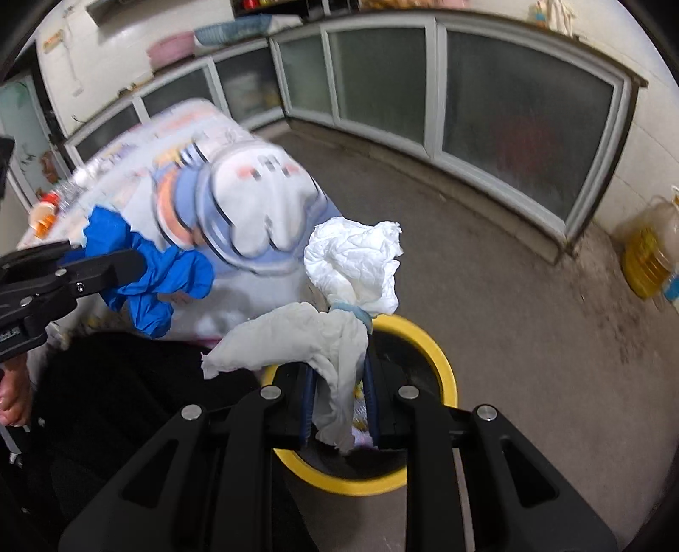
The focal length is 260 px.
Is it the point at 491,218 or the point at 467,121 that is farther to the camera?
the point at 491,218

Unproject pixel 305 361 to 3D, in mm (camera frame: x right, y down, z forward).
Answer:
(-14, 34, 98)

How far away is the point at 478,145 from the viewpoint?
2.375 feet

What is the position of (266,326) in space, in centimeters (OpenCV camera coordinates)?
(-3.0, 2.1, 10.4)

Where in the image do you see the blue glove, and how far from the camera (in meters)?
(156,276), 0.113 meters

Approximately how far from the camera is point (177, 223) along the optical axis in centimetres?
21.7

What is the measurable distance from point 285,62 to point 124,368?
1.700 m

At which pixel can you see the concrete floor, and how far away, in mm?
(487,263), 757 mm

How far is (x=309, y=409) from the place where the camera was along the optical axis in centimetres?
8.0

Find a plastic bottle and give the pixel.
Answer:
[63, 195]

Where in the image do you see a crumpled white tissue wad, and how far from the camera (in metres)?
(352, 263), 0.130 metres

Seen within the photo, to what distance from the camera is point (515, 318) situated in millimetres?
630

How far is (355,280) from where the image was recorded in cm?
13.1

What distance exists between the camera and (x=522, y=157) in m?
0.613

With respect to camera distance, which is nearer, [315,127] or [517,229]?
[517,229]

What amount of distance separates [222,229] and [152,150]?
0.796 ft

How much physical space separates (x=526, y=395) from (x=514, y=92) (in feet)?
2.764

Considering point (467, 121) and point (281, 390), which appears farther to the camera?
point (467, 121)

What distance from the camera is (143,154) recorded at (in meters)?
0.306

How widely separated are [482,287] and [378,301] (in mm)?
716

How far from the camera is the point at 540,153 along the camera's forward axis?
547 mm
